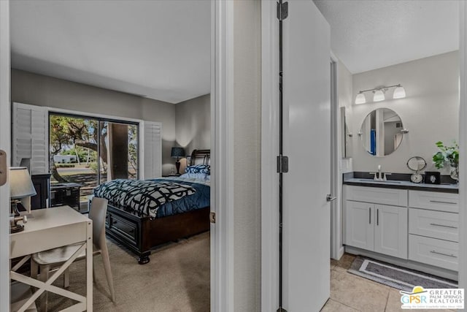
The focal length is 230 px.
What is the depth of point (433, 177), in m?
2.516
